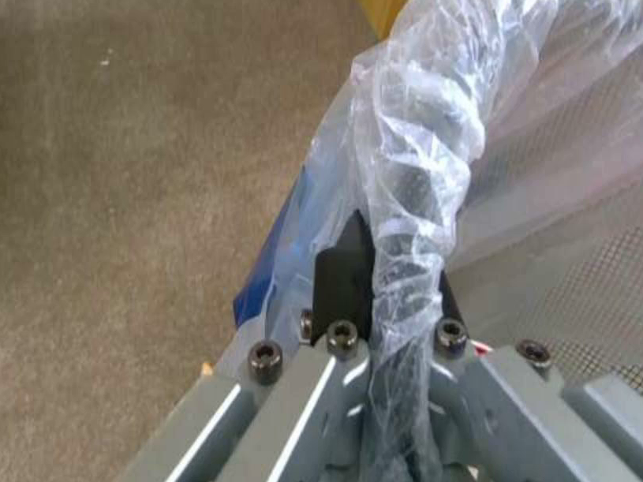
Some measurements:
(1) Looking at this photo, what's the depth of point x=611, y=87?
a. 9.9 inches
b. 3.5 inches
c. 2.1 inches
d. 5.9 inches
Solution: d
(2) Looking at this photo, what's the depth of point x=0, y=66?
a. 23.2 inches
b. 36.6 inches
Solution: a
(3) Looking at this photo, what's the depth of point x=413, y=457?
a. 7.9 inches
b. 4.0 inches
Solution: b
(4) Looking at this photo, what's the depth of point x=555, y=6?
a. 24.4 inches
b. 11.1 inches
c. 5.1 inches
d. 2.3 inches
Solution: c
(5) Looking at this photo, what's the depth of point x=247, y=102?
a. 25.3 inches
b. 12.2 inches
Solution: a
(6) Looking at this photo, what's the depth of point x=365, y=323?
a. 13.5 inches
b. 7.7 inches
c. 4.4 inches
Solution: c
